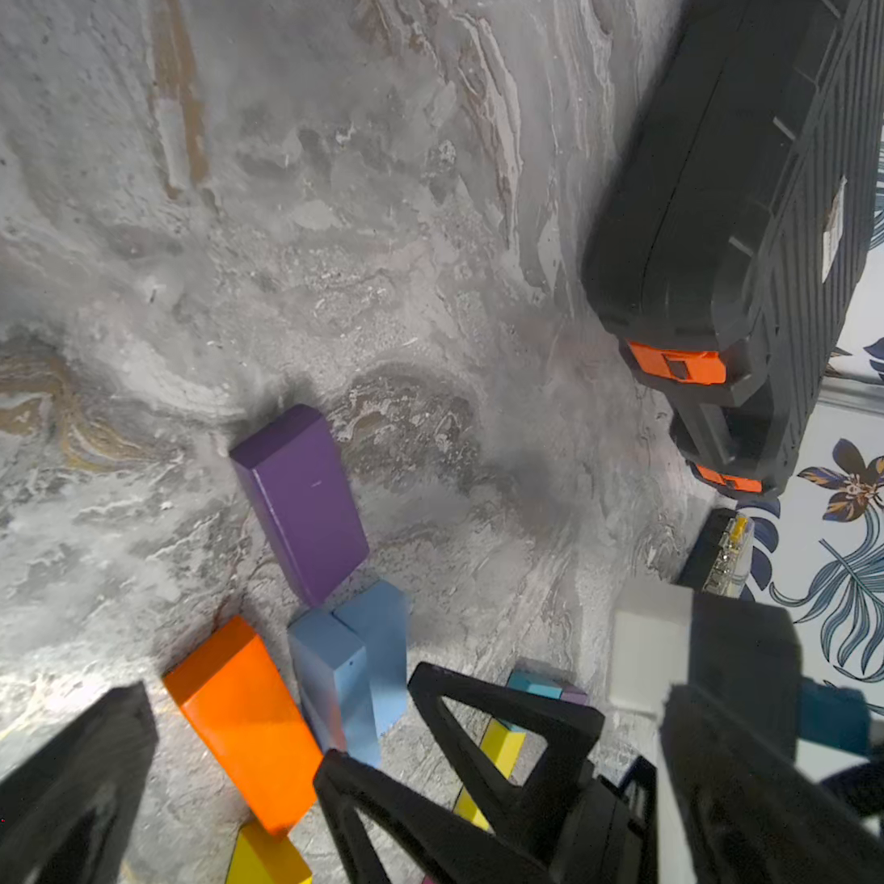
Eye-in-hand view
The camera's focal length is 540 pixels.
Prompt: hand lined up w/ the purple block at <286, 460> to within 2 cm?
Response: Nope

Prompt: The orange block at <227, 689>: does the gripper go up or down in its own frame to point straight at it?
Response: Down

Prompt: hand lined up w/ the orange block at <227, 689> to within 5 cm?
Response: Nope

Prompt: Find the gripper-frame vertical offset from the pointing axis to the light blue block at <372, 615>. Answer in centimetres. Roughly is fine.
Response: 8 cm down

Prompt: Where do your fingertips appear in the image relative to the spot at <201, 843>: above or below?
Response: Above

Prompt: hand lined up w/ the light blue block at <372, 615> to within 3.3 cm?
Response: Nope

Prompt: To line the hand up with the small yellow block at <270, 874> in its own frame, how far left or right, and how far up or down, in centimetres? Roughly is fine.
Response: 5 cm to the left and 13 cm down

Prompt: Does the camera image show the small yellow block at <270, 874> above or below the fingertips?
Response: Below

